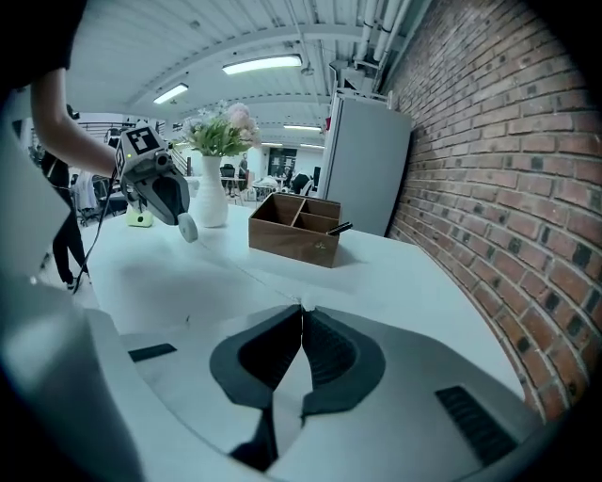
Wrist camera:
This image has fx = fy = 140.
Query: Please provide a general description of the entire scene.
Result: A white table stands beside a brick wall in a large indoor space with ceiling lights, and it holds a vase of flowers and a brown compartmented box. On the left, a person's arm extends towards a hand-held device above the table. The dark jaws of a gripper appear in the foreground.
Query: Next: depth of point column 213, row 129 minus depth of the spot seen at column 187, row 228.
Result: Measured from the camera, point column 213, row 129 sits behind the spot seen at column 187, row 228 by 98mm.
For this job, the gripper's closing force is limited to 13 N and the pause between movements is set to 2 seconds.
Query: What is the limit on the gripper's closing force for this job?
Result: 13 N
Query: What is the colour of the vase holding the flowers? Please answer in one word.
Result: White
Query: Is the separation between point column 182, row 293 and the camera under 90mm? Answer yes or no.
Result: No.
Query: What's the additional depth of point column 312, row 129 compared with point column 418, row 203?
Result: Taking point column 418, row 203 as the reference, point column 312, row 129 is farther away by 3031mm.
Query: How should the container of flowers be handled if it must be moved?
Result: It should be gripped firmly around its body and kept upright so that it does not tip or spill.
